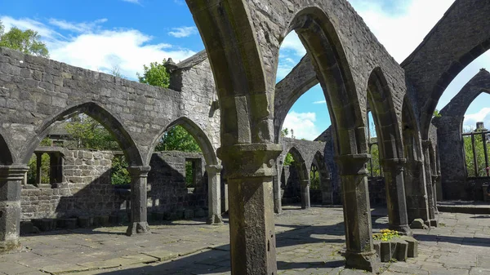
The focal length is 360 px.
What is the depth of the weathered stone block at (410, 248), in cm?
610.2
